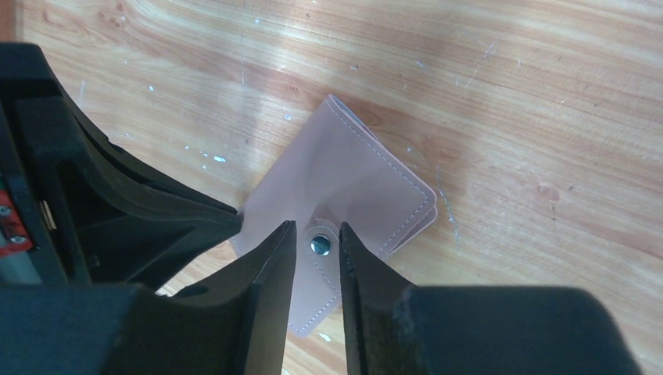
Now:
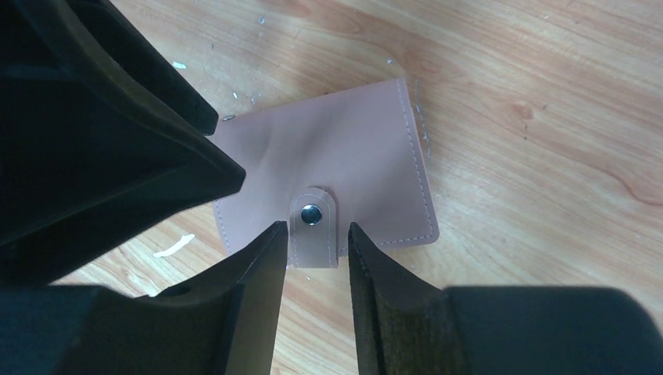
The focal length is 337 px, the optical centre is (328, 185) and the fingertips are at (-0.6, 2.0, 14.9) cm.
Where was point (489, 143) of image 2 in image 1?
[517, 224]
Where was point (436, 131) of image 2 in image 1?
[462, 214]
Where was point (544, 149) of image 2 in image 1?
[576, 230]
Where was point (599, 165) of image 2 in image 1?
[638, 245]
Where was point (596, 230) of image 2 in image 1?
[643, 311]
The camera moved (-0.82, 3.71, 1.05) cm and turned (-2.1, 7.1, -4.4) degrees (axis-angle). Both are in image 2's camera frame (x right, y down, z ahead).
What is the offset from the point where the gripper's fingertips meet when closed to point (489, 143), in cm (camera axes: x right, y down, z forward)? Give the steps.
Match in image 1: (517, 224)
Lens distortion: small
Corrected for the turn = (517, 224) rotated by (2.1, -7.1, 4.4) degrees = (462, 222)
Disparity in y = 222 − 143 = 79 px
Pixels from centre = 222 − 185 = 37 px
Depth = (focal length × move down − pixels from centre × move ahead) / disparity = (337 × 3.71 − 37 × 1.05) / 79 = (1250.27 − 38.85) / 79 = 1211.42 / 79 = 15.3 cm
Right of the camera = (x − centre x) × depth / focal length = (489 − 328) × 15.3 / 337 = 7.3 cm
Down from the camera = (y − centre y) × depth / focal length = (143 − 185) × 15.3 / 337 = -1.9 cm
From the fingertips = (right, down, depth) − fingertips = (7.3, -1.9, 15.3) − (-0.6, 2.0, 14.9) = (7.9, -3.9, 0.4) cm
Between the fingers? no
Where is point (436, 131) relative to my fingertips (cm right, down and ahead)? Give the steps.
Match in image 1: (462, 214)
Lens distortion: small
Corrected for the turn = (462, 214) rotated by (2.1, -7.1, 4.4) degrees = (413, 209)
Disparity in y = 209 − 131 = 78 px
Pixels from centre = 209 − 185 = 24 px
Depth = (focal length × move down − pixels from centre × move ahead) / disparity = (337 × 3.71 − 24 × 1.05) / 78 = (1250.27 − 25.2) / 78 = 1225.07 / 78 = 15.7 cm
Right of the camera = (x − centre x) × depth / focal length = (436 − 328) × 15.7 / 337 = 5.0 cm
Down from the camera = (y − centre y) × depth / focal length = (131 − 185) × 15.7 / 337 = -2.5 cm
From the fingertips = (right, down, depth) − fingertips = (5.0, -2.5, 15.7) − (-0.6, 2.0, 14.9) = (5.6, -4.5, 0.8) cm
Between the fingers? no
